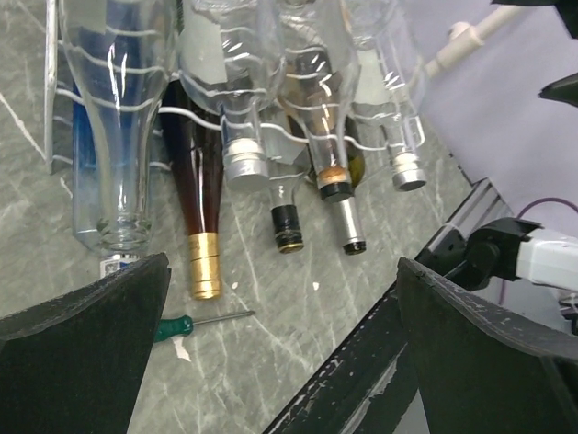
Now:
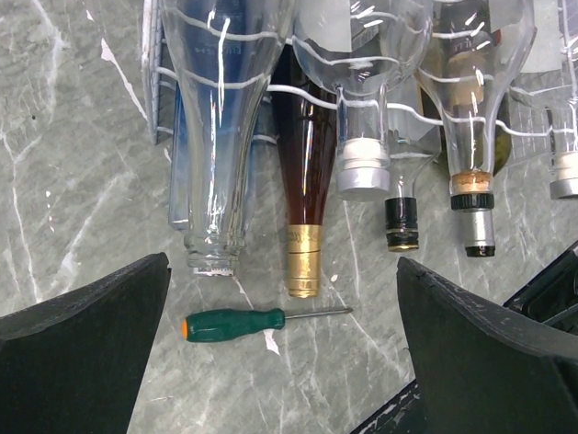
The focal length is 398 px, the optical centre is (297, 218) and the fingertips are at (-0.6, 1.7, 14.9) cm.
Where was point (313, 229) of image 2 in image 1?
[211, 236]
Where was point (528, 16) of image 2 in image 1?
[355, 59]
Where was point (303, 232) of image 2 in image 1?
[202, 239]
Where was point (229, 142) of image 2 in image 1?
[131, 154]
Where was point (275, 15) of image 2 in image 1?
[162, 54]
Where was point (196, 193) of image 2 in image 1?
[106, 189]
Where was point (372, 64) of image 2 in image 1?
[246, 90]
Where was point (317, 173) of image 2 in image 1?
[209, 189]
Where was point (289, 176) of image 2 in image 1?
[184, 194]
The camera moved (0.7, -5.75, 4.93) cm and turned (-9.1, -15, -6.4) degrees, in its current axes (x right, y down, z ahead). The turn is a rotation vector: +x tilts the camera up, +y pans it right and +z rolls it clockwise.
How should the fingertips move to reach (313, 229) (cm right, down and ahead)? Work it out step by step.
Same point in image 1: (211, 236)
Lens distortion: small
Corrected for the turn = (211, 236) rotated by (9.1, 15, 6.4) degrees = (318, 169)
Disparity in y = 169 − 229 = -60 px
Pixels from centre = 169 − 218 = -49 px
Depth = (focal length × move down − pixels from centre × move ahead) / disparity = (398 × (-5.75) − (-49) × 4.93) / (-60) = (-2288.5 − (-241.57)) / (-60) = -2046.93 / (-60) = 34.1 cm
Right of the camera = (x − centre x) × depth / focal length = (313 − 297) × 34.1 / 398 = 1.4 cm
Down from the camera = (y − centre y) × depth / focal length = (229 − 218) × 34.1 / 398 = 0.9 cm
From the fingertips = (right, down, depth) − fingertips = (1.4, 0.9, 34.1) − (-0.6, 1.7, 14.9) = (2.0, -0.8, 19.2) cm
Is that point where the fingertips would close? no
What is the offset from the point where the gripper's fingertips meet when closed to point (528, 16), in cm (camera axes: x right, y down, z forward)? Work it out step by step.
Same point in image 1: (355, 59)
Lens distortion: small
Corrected for the turn = (355, 59) rotated by (9.1, 15, 6.4) degrees = (504, -23)
Disparity in y = -23 − 16 = -39 px
Pixels from centre = -23 − 218 = -241 px
Depth = (focal length × move down − pixels from centre × move ahead) / disparity = (398 × (-5.75) − (-241) × 4.93) / (-39) = (-2288.5 − (-1188.13)) / (-39) = -1100.37 / (-39) = 28.2 cm
Right of the camera ≈ 16.6 cm
Down from the camera ≈ -14.5 cm
From the fingertips = (right, down, depth) − fingertips = (16.6, -14.5, 28.2) − (-0.6, 1.7, 14.9) = (17.2, -16.2, 13.3) cm
Is that point where the fingertips would close? no
